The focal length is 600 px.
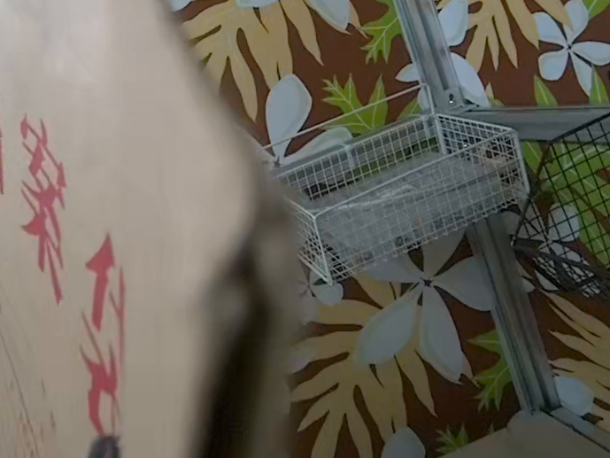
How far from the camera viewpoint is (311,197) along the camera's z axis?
2.836 ft

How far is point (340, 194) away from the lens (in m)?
0.85

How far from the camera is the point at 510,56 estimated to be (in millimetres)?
798

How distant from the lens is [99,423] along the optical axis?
9.1 cm

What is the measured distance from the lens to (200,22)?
0.79m

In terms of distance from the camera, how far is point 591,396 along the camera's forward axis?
3.176ft

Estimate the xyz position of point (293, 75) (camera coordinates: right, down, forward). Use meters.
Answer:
(-0.018, -0.200, 0.848)

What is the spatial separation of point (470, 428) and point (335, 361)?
228mm

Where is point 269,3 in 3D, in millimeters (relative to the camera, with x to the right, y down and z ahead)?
(-48, -292, 820)

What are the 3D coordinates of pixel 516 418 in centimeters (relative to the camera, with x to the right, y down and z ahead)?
(27.1, 23.6, 101.0)

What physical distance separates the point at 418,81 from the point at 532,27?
0.645 feet

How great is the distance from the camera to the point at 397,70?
0.91 metres

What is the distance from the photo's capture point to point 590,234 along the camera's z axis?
813 mm

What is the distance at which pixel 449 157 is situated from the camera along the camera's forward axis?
87.7cm

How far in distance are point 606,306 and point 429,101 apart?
0.30 m

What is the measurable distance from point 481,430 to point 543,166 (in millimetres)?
407
